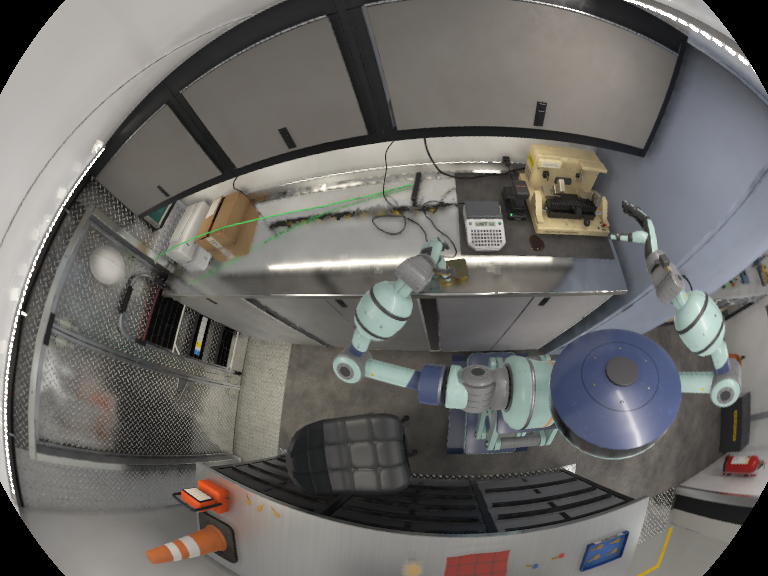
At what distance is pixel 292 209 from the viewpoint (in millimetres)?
1141

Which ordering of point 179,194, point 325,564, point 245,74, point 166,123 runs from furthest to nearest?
point 179,194
point 325,564
point 166,123
point 245,74

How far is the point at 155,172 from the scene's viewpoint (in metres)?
0.673

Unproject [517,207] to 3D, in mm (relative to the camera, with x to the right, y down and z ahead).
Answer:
(480, -289, 817)

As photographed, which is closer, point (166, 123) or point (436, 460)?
point (166, 123)

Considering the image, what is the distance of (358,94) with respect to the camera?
1.659 ft

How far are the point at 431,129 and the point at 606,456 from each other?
30.97 inches

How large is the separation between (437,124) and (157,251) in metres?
1.618

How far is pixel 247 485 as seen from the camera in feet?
2.657

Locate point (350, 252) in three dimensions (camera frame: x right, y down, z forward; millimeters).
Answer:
(-125, -132, 952)

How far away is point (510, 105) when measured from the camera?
467 millimetres

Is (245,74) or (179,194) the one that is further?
(179,194)

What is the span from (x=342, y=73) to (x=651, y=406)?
0.867 meters

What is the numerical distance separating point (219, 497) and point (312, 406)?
108.8cm

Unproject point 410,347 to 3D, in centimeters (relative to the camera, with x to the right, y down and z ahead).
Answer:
(17.0, 38.3, 163.1)

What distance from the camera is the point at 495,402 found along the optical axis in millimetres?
542

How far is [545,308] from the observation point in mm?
870

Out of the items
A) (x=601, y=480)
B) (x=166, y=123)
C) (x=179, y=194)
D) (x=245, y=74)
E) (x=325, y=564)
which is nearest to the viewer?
(x=245, y=74)

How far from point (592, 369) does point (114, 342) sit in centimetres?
196.0

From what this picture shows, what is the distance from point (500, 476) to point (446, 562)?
994 mm

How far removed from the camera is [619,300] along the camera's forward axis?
723mm

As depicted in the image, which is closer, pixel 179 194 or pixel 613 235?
pixel 613 235

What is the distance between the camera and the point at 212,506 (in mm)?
609
